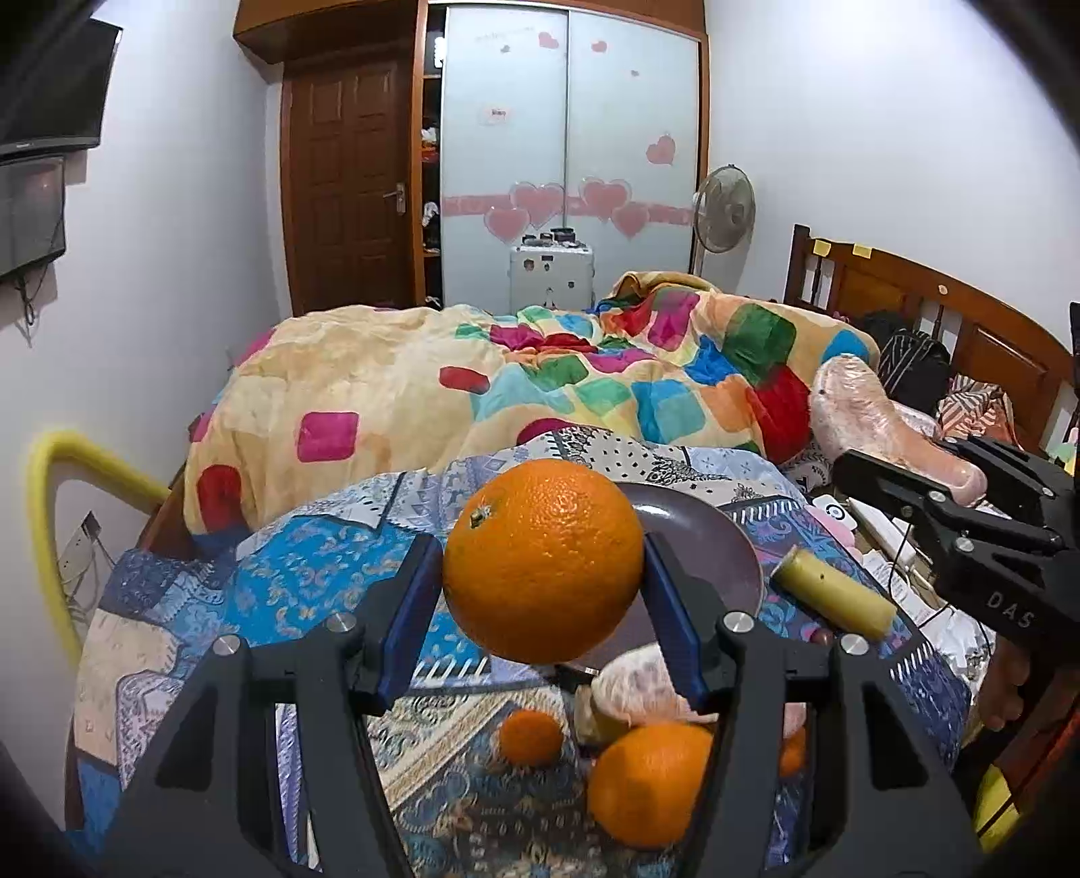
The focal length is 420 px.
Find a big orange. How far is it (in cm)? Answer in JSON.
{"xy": [541, 565], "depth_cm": 9.4}
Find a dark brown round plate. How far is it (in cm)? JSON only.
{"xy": [710, 547], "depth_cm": 30.1}
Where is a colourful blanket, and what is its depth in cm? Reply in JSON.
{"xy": [350, 394], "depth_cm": 58.1}
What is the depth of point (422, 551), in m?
0.103
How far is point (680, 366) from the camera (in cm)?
81.7
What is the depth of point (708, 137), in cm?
172.5
